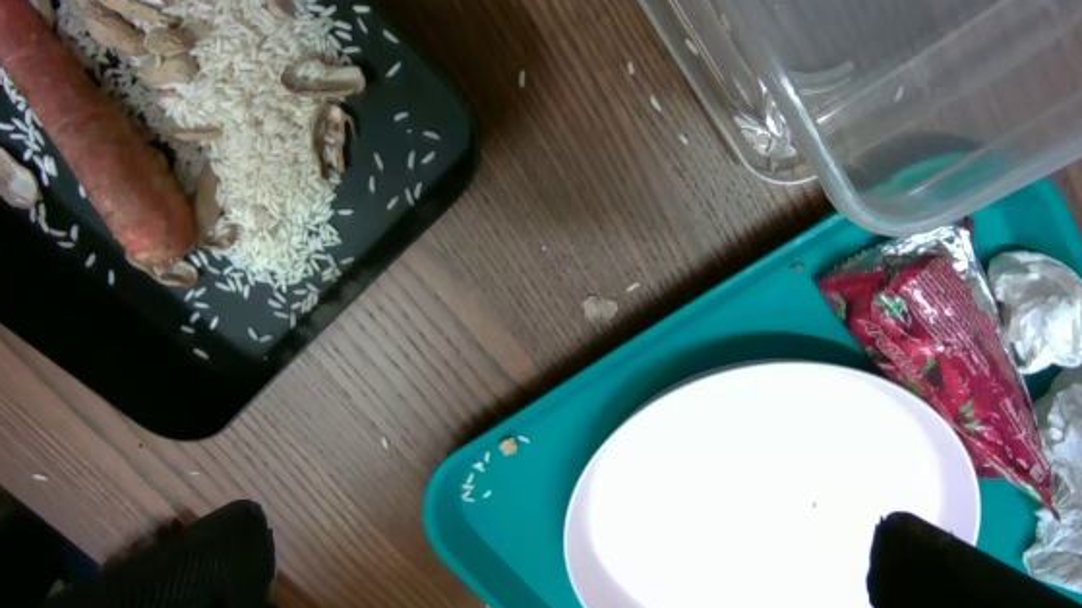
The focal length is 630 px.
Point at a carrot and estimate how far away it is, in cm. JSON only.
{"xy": [138, 198], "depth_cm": 22.1}
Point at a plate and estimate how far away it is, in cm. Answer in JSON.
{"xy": [746, 479], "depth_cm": 29.3}
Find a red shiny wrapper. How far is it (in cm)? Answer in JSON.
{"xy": [926, 332], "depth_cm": 23.7}
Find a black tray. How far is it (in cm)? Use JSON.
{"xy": [103, 328], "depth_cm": 26.3}
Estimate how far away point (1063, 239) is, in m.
0.236
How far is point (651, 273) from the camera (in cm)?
26.4
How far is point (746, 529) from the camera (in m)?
0.304
